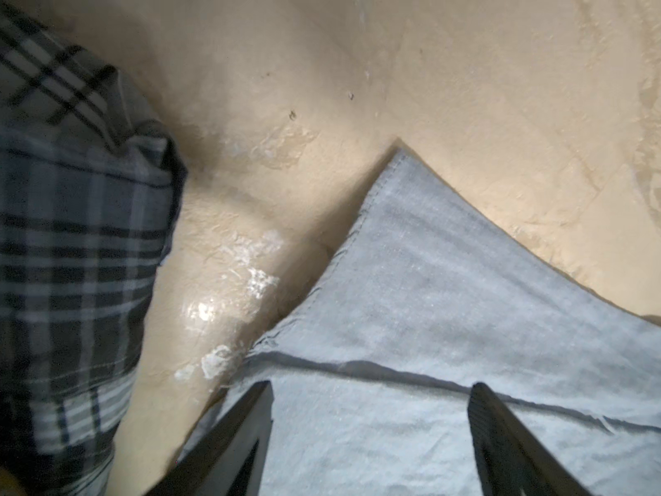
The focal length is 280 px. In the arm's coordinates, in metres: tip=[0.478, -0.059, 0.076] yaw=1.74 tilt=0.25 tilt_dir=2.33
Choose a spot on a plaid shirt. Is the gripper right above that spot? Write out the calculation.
Plaid shirt: at (66, 257)
Spot straight below the gripper: (344, 309)
Error right in the image ≈ -0.085 m
Error up in the image ≈ 0.048 m
Image right, in the arm's axes = (cos(yaw), sin(yaw)) = (cos(1.74), sin(1.74)) = (-0.168, 0.986)
Image up, in the arm's axes = (-sin(yaw), cos(yaw)) = (-0.986, -0.168)
Move = error right × image right + error up × image up = -0.085 × (-0.168, 0.986) + 0.048 × (-0.986, -0.168) = (-0.033, -0.092) m
New position = tip + move = (0.478, -0.059) + (-0.033, -0.092) = (0.445, -0.151) m
Distance to move = √((-0.033)² + (-0.092)²) = 0.098 m
Lined up (within 0.02 m)? 0.098 ≥ 0.02, so no
